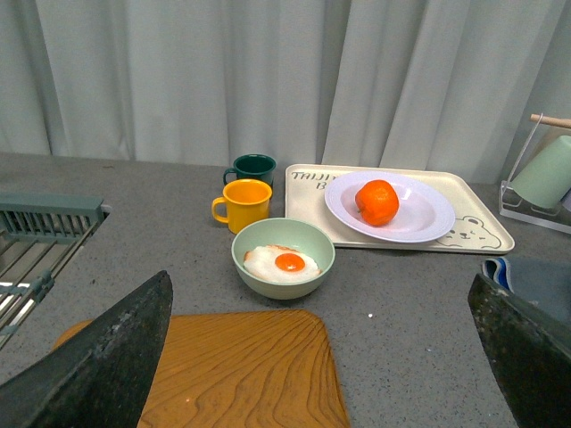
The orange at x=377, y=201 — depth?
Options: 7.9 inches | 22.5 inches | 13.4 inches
22.5 inches
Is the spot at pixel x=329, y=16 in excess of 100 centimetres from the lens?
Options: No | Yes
No
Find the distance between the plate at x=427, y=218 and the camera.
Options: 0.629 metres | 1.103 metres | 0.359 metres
0.629 metres
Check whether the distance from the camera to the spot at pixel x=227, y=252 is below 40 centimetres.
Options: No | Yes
No
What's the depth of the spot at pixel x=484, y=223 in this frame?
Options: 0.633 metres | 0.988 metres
0.633 metres
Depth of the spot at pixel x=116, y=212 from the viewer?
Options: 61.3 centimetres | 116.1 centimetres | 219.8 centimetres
61.3 centimetres
